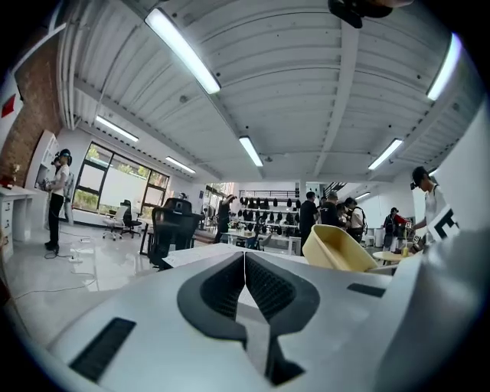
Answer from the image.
From the camera's point of view, which is nearer: the spot at (251,146) or the spot at (150,173)?
the spot at (251,146)

Between the spot at (180,118) and the spot at (150,173), how far is it?
Roughly 3.44 m in a straight line.

what depth is the spot at (266,166) at
Looks like 4.00 m.

From the camera, how far is the spot at (238,213)?
Maybe 3.99 m.

Do you think the spot at (180,118) or the spot at (204,240) is closer to the camera?
The spot at (180,118) is closer.

The spot at (204,100) — depth?
Looks like 1.65 m.

Not the pixel distance, the real one: how far is the spot at (204,100) from the spot at (204,240)?
~4.31 m

